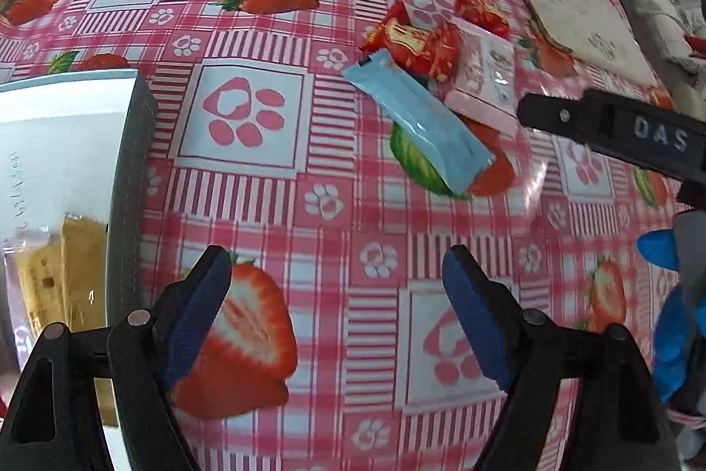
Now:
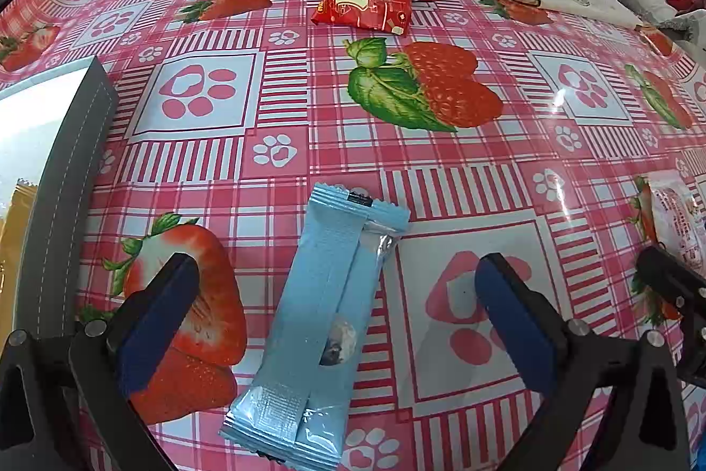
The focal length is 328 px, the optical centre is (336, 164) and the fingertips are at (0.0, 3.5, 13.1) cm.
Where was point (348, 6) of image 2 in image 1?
[401, 46]
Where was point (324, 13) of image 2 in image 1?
[375, 43]
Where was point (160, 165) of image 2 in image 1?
[213, 199]
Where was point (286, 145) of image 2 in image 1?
[333, 197]
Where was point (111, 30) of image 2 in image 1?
out of view
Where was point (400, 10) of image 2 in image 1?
[449, 57]
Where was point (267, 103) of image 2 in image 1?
[316, 145]
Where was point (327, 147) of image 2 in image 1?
[368, 204]
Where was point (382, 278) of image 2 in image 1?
[398, 320]
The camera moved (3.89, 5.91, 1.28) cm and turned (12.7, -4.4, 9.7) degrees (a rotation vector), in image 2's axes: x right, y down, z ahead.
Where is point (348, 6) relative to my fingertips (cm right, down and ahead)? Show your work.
Match in image 1: (401, 46)
Lens distortion: small
Corrected for the turn = (401, 46) rotated by (-12.7, 4.4, -9.7) degrees = (409, 111)
Disparity in y = 111 − 6 = 105 px
Pixels from centre = 111 − 164 = -53 px
Depth = (focal length × move down − pixels from centre × move ahead) ÷ disparity = (328 × 5.91 − (-53) × 1.28) ÷ 105 = (1938.48 − (-67.84)) ÷ 105 = 2006.32 ÷ 105 = 19.1 cm
Right of the camera ≈ 0.8 cm
Down from the camera ≈ -10.0 cm
From the fingertips = (right, down, depth) − fingertips = (0.8, -10.0, 19.1) − (0.0, 3.5, 13.1) = (0.8, -13.5, 6.0) cm
Between the fingers? no
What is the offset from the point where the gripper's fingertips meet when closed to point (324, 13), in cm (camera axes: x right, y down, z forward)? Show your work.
Match in image 1: (375, 43)
Lens distortion: small
Corrected for the turn = (375, 43) rotated by (-12.7, 4.4, -9.7) degrees = (384, 113)
Disparity in y = 113 − 13 = 100 px
Pixels from centre = 113 − 164 = -51 px
Depth = (focal length × move down − pixels from centre × move ahead) ÷ disparity = (328 × 5.91 − (-51) × 1.28) ÷ 100 = (1938.48 − (-65.28)) ÷ 100 = 2003.76 ÷ 100 = 20.0 cm
Right of the camera ≈ -0.8 cm
Down from the camera ≈ -10.0 cm
From the fingertips = (right, down, depth) − fingertips = (-0.8, -10.0, 20.0) − (0.0, 3.5, 13.1) = (-0.8, -13.5, 6.9) cm
Between the fingers? no
